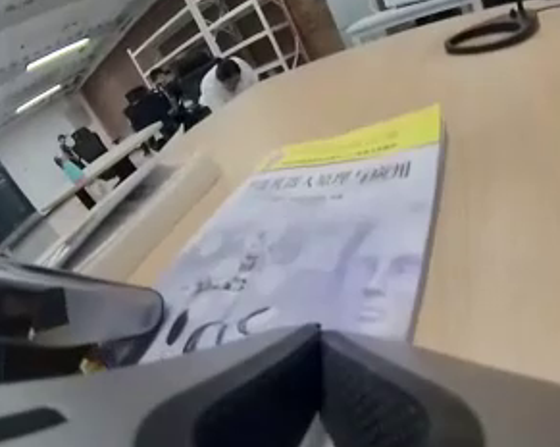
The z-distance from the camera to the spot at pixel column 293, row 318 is 5.6 inches.
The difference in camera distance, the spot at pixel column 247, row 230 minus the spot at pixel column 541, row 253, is 4.3 inches.
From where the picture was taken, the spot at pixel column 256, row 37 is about 130.4 inches away.
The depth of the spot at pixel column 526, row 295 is 3.8 inches.
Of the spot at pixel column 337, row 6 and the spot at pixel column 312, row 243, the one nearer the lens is the spot at pixel column 312, row 243.
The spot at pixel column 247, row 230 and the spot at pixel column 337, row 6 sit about 130.8 inches from each other.
